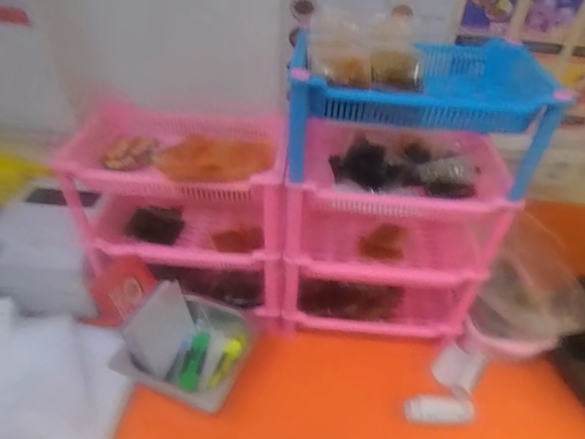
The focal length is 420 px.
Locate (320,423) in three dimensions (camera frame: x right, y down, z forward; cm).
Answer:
(4.9, 34.6, 70.8)

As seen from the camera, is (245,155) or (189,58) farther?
(189,58)

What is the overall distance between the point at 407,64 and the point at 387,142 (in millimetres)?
152

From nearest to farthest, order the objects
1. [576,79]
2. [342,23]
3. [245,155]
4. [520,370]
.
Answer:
[342,23] < [245,155] < [576,79] < [520,370]

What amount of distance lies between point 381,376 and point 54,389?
1.684 feet

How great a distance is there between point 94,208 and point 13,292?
0.581 ft

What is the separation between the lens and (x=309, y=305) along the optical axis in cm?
71.4

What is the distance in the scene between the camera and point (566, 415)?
704 mm

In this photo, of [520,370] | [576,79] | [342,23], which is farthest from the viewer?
[520,370]

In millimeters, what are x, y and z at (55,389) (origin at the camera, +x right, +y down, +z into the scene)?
(-339, 244, 611)

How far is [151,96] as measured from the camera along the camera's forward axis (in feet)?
2.316

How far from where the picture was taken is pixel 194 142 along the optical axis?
2.088 ft

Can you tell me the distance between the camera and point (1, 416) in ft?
1.873

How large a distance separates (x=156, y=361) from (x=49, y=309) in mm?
217

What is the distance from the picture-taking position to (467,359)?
67.1cm

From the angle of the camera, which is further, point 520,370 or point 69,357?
point 520,370

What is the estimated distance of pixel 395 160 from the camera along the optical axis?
0.599 metres

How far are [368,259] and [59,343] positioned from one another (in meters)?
0.502

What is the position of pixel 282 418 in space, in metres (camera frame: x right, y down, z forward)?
(-0.016, 0.320, 0.673)

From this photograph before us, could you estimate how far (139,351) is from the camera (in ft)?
1.934

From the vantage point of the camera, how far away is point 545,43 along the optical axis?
24.99 inches

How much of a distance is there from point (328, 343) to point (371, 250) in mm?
178

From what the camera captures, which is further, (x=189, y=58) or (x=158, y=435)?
(x=189, y=58)
